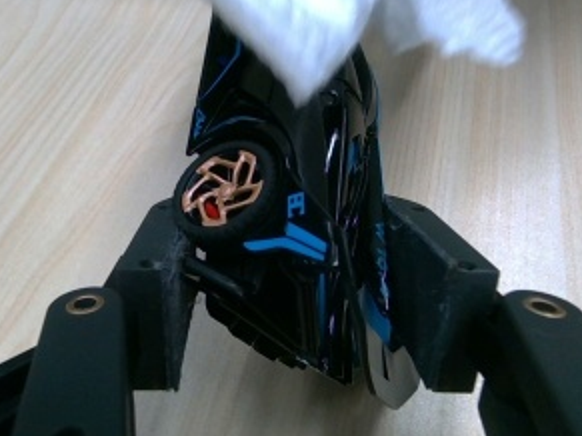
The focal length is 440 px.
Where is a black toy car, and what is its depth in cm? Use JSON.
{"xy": [279, 193], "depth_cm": 7.8}
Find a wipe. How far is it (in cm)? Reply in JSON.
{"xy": [299, 5], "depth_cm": 7.7}
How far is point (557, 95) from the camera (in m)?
0.162
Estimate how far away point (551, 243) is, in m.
0.132
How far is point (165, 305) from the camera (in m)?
0.070
